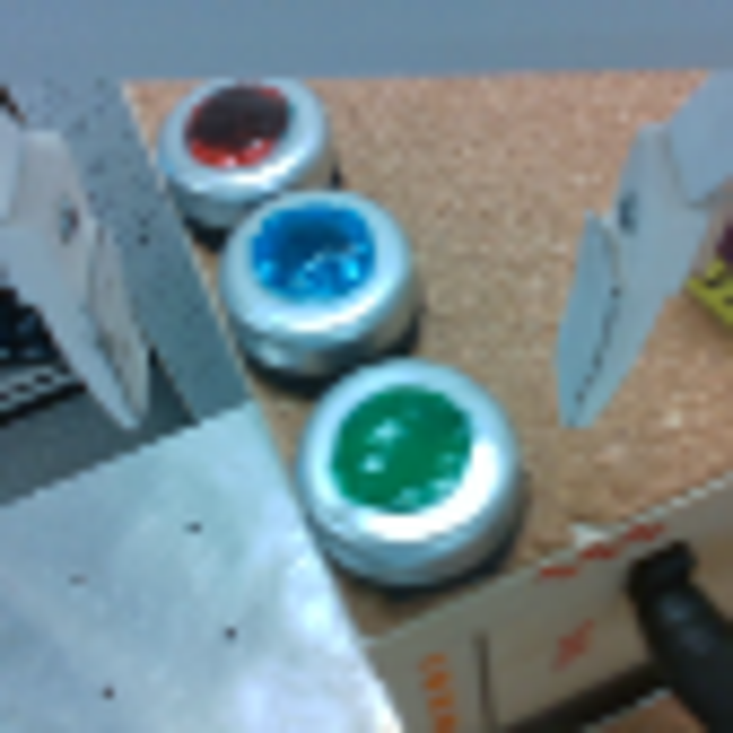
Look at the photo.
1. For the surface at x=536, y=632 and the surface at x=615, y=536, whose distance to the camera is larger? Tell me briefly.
the surface at x=536, y=632
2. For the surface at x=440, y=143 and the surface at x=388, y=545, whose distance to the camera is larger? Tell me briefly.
the surface at x=440, y=143
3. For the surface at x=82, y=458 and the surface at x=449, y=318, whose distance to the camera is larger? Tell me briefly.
the surface at x=82, y=458
